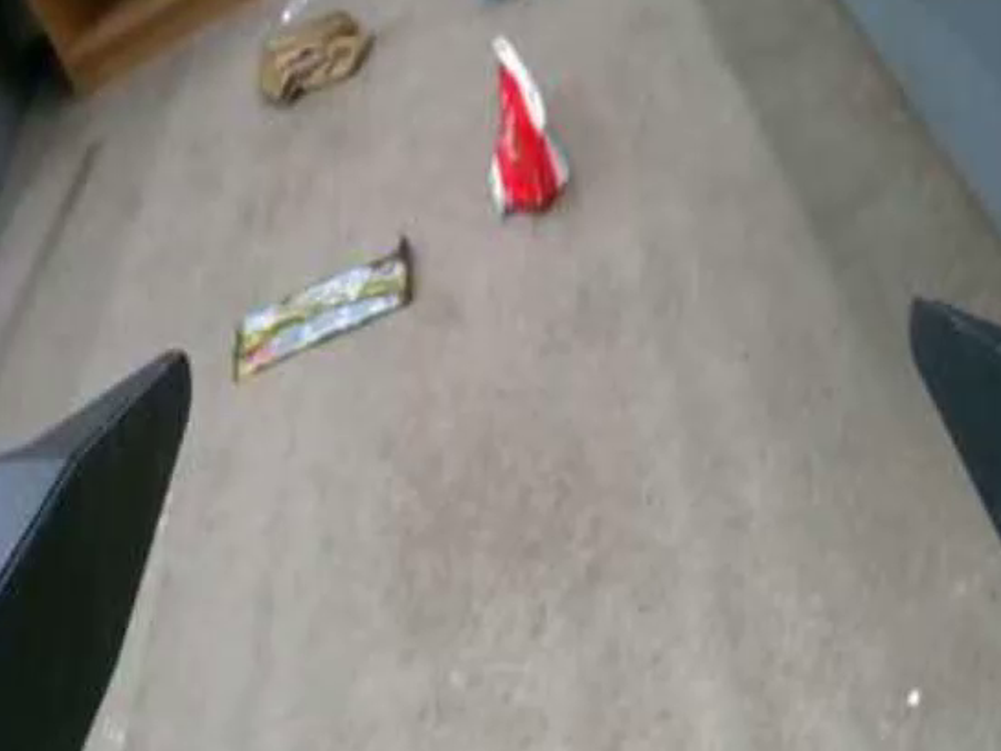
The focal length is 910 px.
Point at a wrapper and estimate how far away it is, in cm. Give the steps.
Location: (326, 309)
Edges: (234, 356), (410, 269)
Apparent span = √((410 − 234)² + (356 − 269)²) = 196 px
True span ≈ 20.2 cm
Depth = focal length × true span ÷ apparent span = 910 × 20.2 ÷ 196 = 93.8 cm
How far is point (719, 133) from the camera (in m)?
0.853
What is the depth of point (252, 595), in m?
0.735
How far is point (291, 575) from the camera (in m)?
0.732
